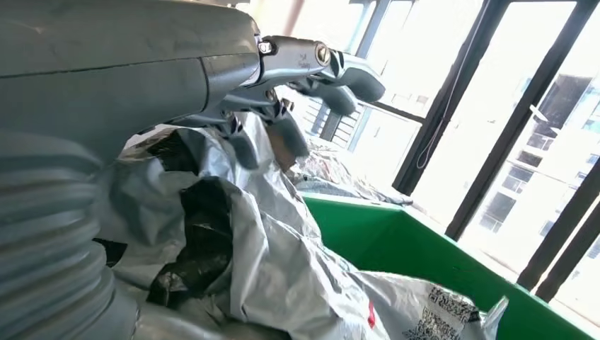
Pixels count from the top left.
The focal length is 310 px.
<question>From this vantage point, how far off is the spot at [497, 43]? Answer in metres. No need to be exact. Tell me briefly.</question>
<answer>Relative to the camera, the spot at [497, 43] sits at a depth of 2.20 metres.</answer>
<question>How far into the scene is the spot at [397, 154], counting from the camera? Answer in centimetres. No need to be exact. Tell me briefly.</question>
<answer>The spot at [397, 154] sits 266 centimetres from the camera.</answer>
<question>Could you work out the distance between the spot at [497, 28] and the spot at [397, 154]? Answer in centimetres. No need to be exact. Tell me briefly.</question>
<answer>Measured point to point, the spot at [497, 28] and the spot at [397, 154] are 117 centimetres apart.</answer>
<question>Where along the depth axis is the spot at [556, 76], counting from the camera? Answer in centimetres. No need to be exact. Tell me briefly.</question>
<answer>Looking through the camera, the spot at [556, 76] is about 193 centimetres away.</answer>
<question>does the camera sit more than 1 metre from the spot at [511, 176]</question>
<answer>yes</answer>
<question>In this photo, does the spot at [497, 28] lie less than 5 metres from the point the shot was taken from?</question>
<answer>yes</answer>
